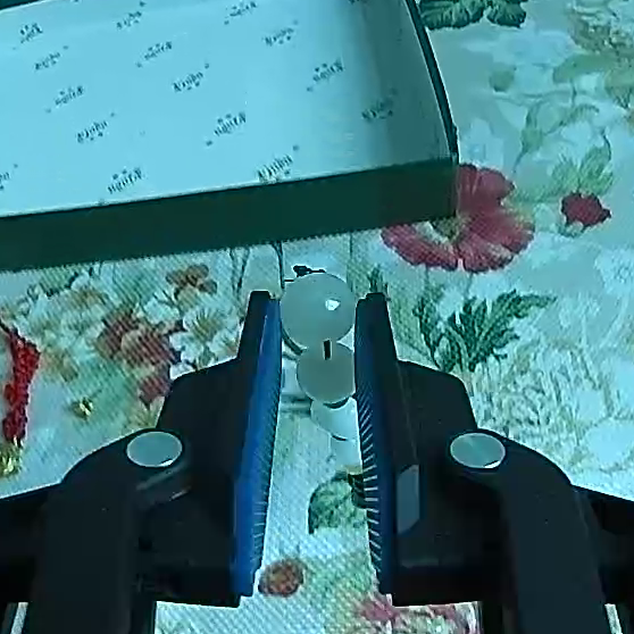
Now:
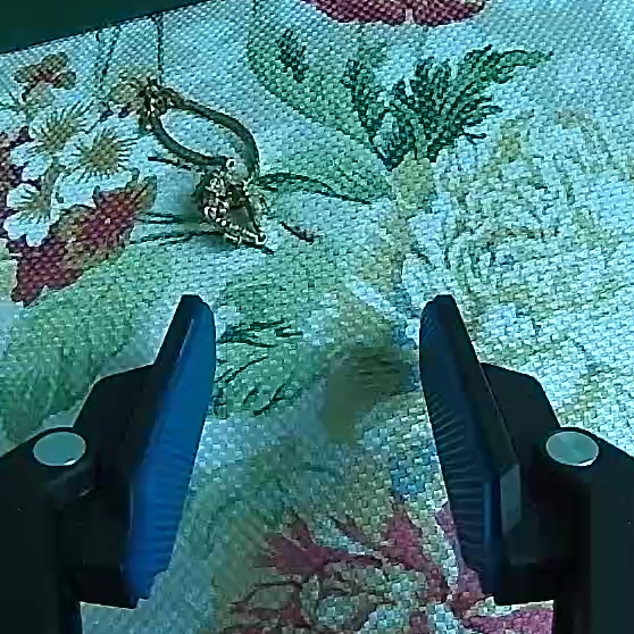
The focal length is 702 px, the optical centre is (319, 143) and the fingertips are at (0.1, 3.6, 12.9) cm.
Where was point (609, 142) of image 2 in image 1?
[588, 362]
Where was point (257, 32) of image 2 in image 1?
[353, 267]
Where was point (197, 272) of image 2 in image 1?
[314, 435]
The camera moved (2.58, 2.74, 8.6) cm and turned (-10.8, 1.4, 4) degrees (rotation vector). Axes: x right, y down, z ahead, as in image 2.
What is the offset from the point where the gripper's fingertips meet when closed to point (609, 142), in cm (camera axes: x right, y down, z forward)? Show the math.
Match in image 1: (588, 362)
Lens distortion: too large to triangulate
Depth by eye ~ 15.5 cm
Right of the camera ~ 6.8 cm
Down from the camera ~ 0.0 cm
From the fingertips = (right, down, depth) - fingertips = (6.8, 0.0, 15.5) - (0.1, 3.6, 12.9) = (6.7, -3.6, 2.6) cm
Would the fingertips close on that exact spot? no
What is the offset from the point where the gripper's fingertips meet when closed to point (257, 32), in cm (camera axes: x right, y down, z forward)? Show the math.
Match in image 1: (353, 267)
Lens distortion: small
With the camera's turn undone = (353, 267) rotated by (10.8, -1.4, -4) degrees = (339, 131)
Disparity in y = 131 - 32 = 99 px
Pixels from centre = 131 - 143 = -12 px
Depth = (focal length * move down - pixels from centre * move ahead) / disparity = (702 * 2.74 - (-12) * 8.6) / 99 = (1923.48 - (-103.2)) / 99 = 2026.68 / 99 = 20.5 cm
Right of the camera = (x - centre x) * depth / focal length = (257 - 319) * 20.5 / 702 = -1.8 cm
Down from the camera = (y - centre y) * depth / focal length = (32 - 143) * 20.5 / 702 = -3.2 cm
From the fingertips = (right, down, depth) - fingertips = (-1.8, -3.2, 20.5) - (0.1, 3.6, 12.9) = (-1.9, -6.8, 7.6) cm
Would the fingertips close on that exact spot? no
